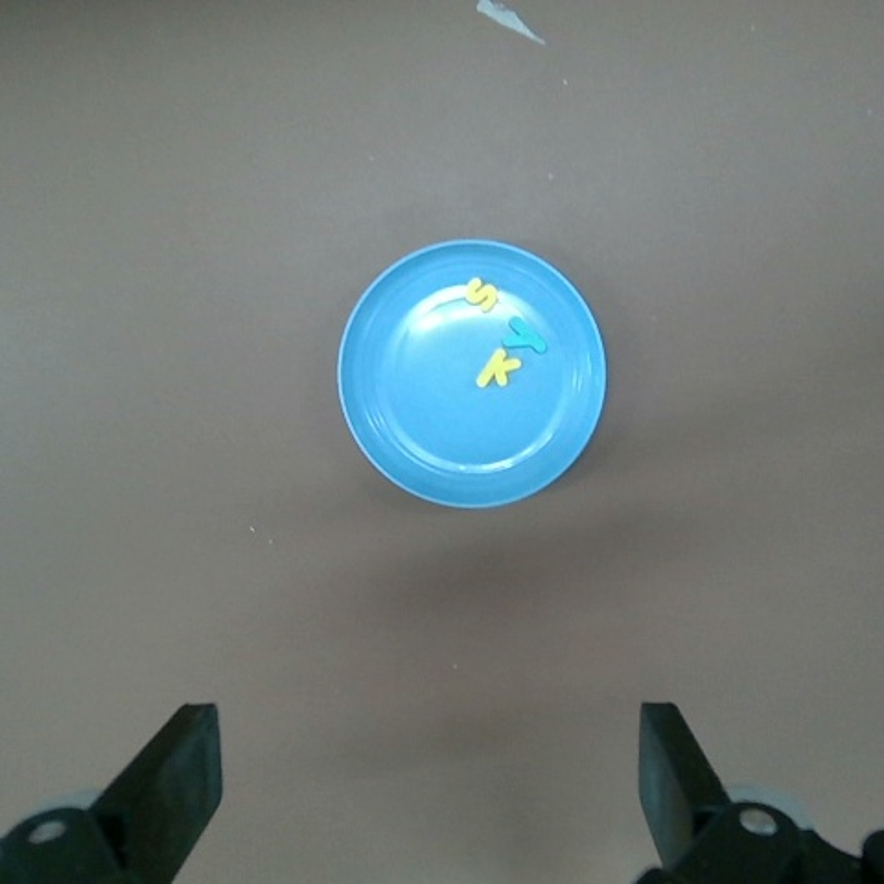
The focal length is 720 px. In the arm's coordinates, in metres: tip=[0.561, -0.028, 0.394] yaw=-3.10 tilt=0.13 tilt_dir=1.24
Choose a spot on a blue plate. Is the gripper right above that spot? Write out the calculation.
Blue plate: pixel (409, 442)
Where the gripper would land: (488, 423)
Gap right in the image: about -0.061 m
Gap up in the image: about -0.013 m
Image right, in the arm's axes = (cos(yaw), sin(yaw)) = (cos(-3.10), sin(-3.10)) = (-0.999, -0.042)
Image up, in the arm's axes = (-sin(yaw), cos(yaw)) = (0.042, -0.999)
Move = gap right * image right + gap up * image up = -0.061 * (-0.999, -0.042) + (-0.013) * (0.042, -0.999) = (0.060, 0.016) m
Target = tip + move = (0.561, -0.028) + (0.060, 0.016) = (0.621, -0.012) m
Distance to move = sqrt(0.060^2 + 0.016^2) = 0.062 m
Lined up (within 0.02 m)? 0.062 >= 0.02, so no
